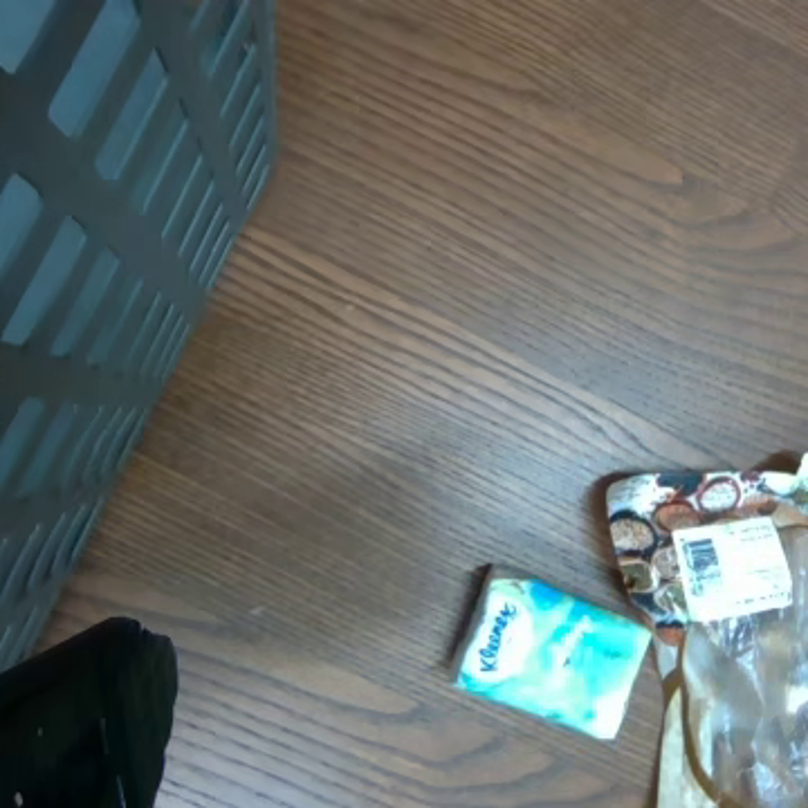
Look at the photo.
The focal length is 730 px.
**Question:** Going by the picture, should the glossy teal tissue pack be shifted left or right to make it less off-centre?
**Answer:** left

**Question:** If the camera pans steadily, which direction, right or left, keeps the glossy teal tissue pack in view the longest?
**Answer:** right

